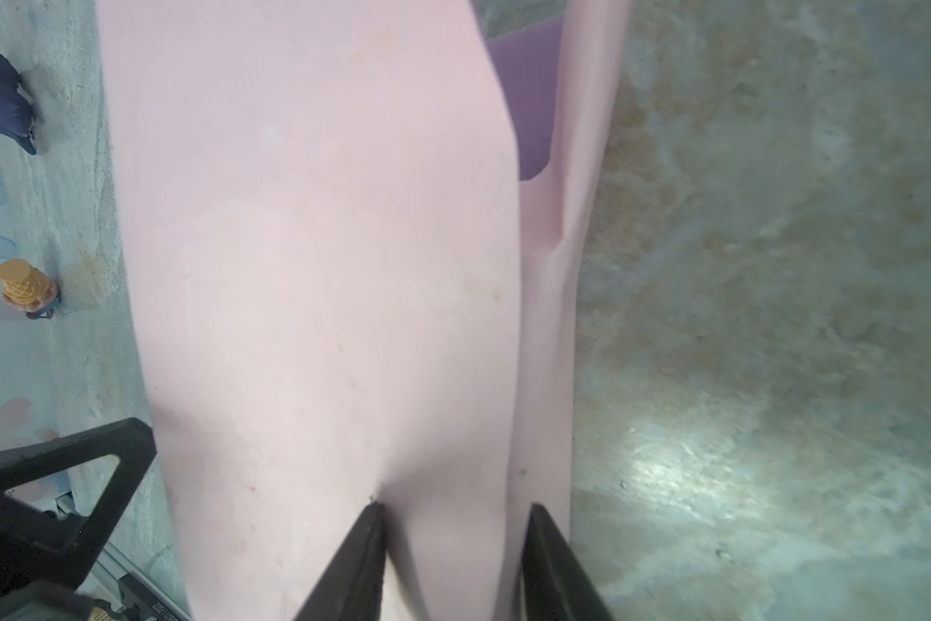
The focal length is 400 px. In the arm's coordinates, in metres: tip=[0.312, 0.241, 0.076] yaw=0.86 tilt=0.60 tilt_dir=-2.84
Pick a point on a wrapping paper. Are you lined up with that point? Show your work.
Wrapping paper: pixel (352, 268)
Where the gripper would land if lowered vertically: (461, 527)
Gap right in the image ≈ -0.015 m
Gap up in the image ≈ 0.059 m
Image right, in the arm's axes = (cos(yaw), sin(yaw)) = (cos(0.86), sin(0.86)) = (0.652, 0.758)
Image up, in the arm's axes = (-sin(yaw), cos(yaw)) = (-0.758, 0.652)
Move = gap right * image right + gap up * image up = -0.015 * (0.652, 0.758) + 0.059 * (-0.758, 0.652) = (-0.055, 0.027) m
Target = tip + move = (0.312, 0.241) + (-0.055, 0.027) = (0.257, 0.268) m
Length of the move = sqrt((-0.055)^2 + 0.027^2) = 0.061 m
Lined up (within 0.02 m)? 0.061 >= 0.02, so no
